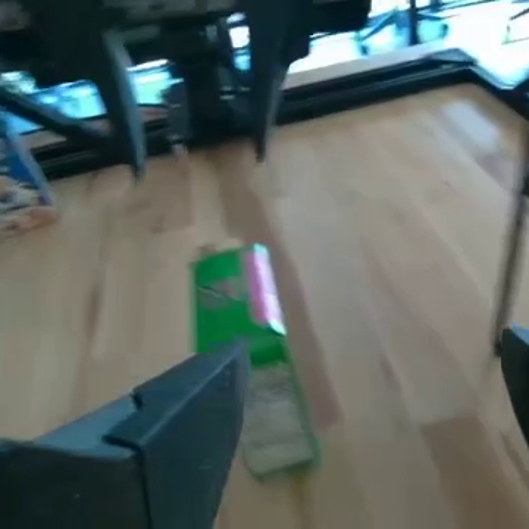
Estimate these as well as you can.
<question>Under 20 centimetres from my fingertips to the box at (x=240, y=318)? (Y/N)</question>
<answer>Y.</answer>
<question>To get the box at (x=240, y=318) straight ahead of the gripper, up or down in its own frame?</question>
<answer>Down.</answer>
